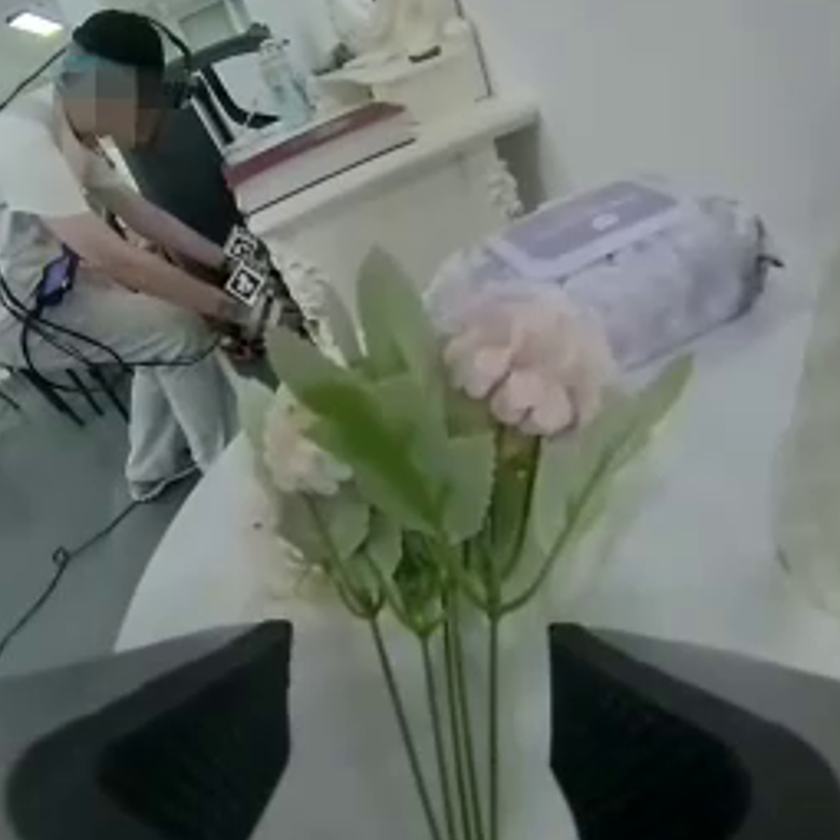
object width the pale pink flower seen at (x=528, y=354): 3.9 cm
